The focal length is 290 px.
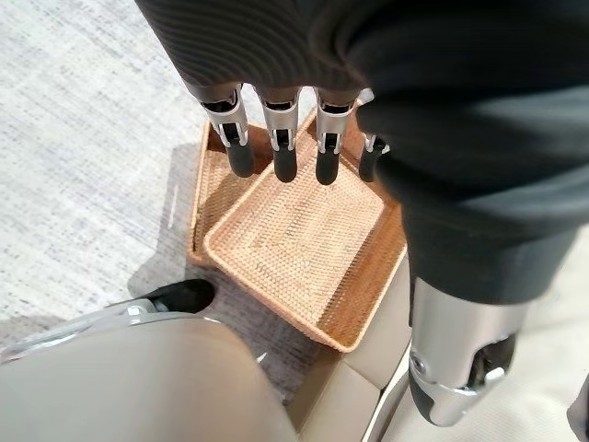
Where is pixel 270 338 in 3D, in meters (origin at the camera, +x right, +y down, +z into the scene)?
(-0.075, 0.234, 0.648)

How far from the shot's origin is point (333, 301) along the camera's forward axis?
0.557 meters

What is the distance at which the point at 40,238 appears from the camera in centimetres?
53.2

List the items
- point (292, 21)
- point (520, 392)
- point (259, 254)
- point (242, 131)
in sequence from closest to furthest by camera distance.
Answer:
1. point (292, 21)
2. point (242, 131)
3. point (520, 392)
4. point (259, 254)

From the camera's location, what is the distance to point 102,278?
1.826 feet

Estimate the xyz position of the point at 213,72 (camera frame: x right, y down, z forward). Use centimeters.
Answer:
(-2.6, -4.8, 8.5)

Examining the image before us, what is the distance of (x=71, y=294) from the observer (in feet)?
1.758

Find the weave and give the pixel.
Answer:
(304, 239)

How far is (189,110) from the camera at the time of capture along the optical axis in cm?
66.0

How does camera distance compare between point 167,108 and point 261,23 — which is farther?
point 167,108

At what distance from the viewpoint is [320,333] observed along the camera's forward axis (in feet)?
1.469

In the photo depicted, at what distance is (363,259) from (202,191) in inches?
14.40

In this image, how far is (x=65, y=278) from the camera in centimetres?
53.6

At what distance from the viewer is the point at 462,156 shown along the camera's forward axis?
47 mm

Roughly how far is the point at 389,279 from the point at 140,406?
41.0 cm

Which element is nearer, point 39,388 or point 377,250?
point 39,388

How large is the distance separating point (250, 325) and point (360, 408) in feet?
0.968

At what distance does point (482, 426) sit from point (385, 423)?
0.420ft
